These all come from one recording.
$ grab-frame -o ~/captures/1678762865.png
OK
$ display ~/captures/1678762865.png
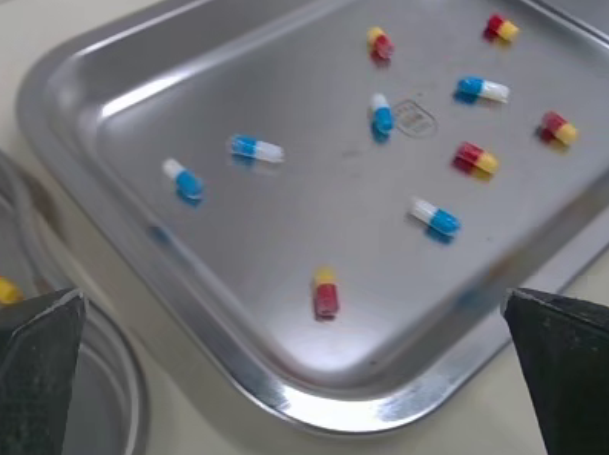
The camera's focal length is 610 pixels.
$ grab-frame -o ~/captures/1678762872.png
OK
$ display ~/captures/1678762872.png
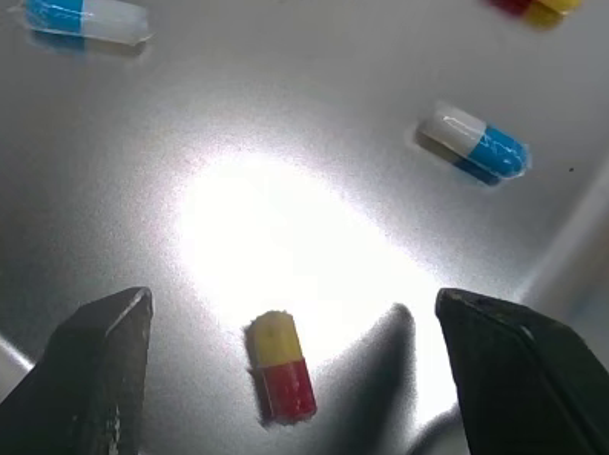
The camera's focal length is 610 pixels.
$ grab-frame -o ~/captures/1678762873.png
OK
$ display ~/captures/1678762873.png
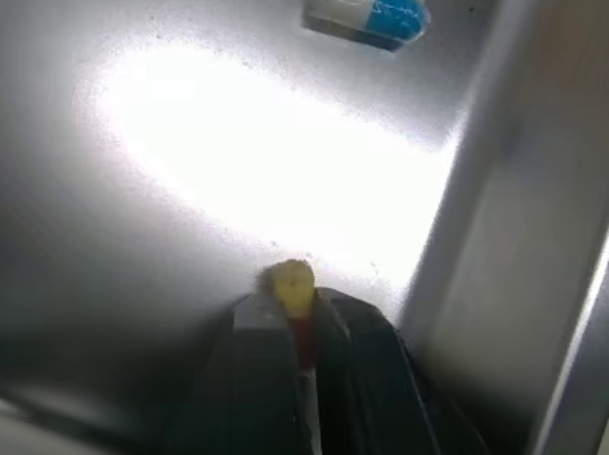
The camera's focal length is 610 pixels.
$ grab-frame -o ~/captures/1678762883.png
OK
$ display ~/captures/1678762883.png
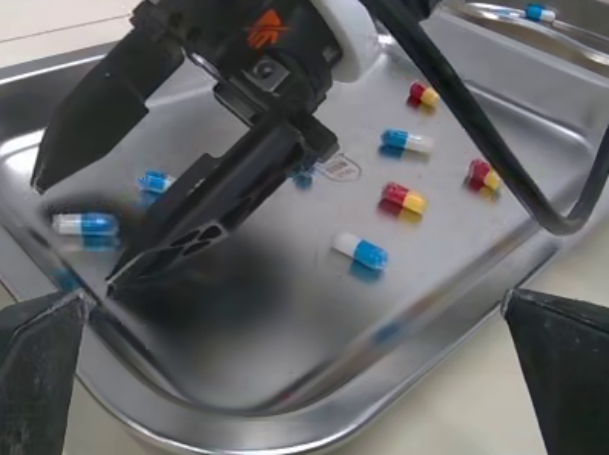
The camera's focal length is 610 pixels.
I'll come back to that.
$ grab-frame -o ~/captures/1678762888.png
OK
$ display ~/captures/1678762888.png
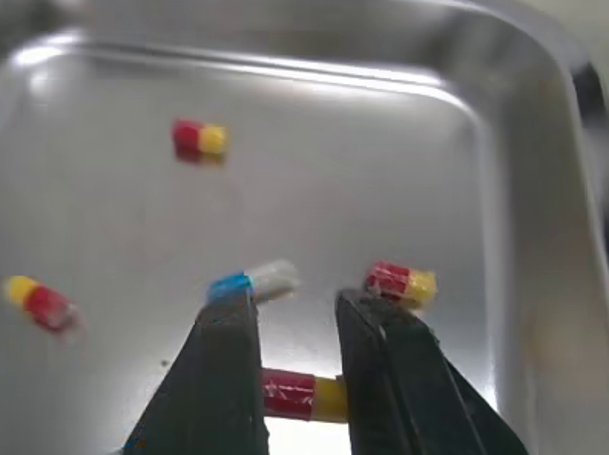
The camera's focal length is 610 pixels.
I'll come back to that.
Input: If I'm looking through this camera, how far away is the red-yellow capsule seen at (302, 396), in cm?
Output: The red-yellow capsule seen at (302, 396) appears at a camera distance of 10.9 cm.
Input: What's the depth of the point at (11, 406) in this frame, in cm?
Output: In camera coordinates, the point at (11, 406) has a depth of 13.6 cm.
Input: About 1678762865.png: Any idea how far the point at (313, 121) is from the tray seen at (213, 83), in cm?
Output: From the point at (313, 121) to the tray seen at (213, 83) it is 5.1 cm.
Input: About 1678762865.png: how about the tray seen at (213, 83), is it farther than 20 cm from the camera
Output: Yes.
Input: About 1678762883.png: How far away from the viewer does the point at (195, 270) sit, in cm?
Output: From the look of it, the point at (195, 270) is 20.4 cm from the camera.
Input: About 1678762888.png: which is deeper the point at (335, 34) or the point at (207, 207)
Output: Between the point at (335, 34) and the point at (207, 207), the object deeper in the scene is the point at (335, 34).
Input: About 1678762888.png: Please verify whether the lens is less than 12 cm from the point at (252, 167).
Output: No.
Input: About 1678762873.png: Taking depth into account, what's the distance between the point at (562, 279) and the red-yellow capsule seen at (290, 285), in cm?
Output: The estimated distance from the red-yellow capsule seen at (290, 285) to the point at (562, 279) is 4.3 cm.
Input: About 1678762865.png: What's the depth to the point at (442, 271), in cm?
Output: From the lens, the point at (442, 271) is about 23.7 cm away.
